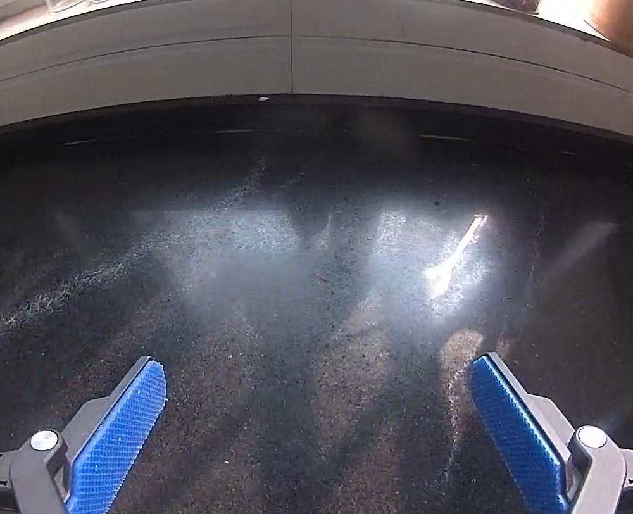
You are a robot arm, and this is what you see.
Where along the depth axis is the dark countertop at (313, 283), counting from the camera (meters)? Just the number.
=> 0.334
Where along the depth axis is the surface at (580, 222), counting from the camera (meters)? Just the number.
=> 0.383
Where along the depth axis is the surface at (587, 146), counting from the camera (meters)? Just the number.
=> 0.435
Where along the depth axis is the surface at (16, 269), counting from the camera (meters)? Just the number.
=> 0.329
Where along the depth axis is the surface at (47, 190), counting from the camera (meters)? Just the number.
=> 0.389
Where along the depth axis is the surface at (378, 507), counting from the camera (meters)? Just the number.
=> 0.236
